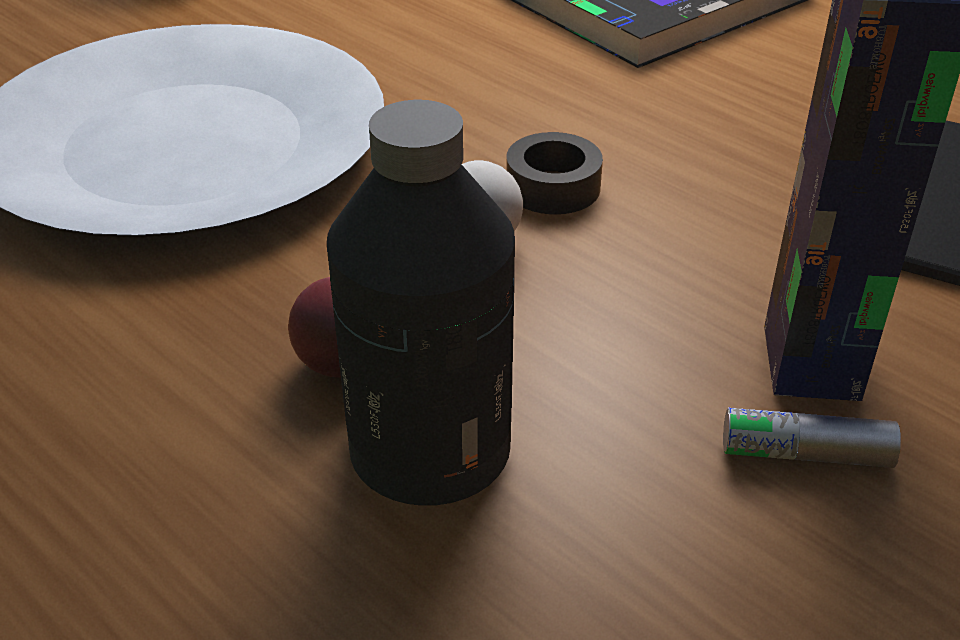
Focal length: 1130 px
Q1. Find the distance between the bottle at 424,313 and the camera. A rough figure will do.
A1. approximately 37 cm

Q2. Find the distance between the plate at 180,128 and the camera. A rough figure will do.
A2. approximately 64 cm

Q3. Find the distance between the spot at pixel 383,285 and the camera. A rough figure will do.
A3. approximately 36 cm

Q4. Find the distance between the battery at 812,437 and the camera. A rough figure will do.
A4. approximately 43 cm

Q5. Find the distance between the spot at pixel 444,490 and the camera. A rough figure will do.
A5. approximately 42 cm

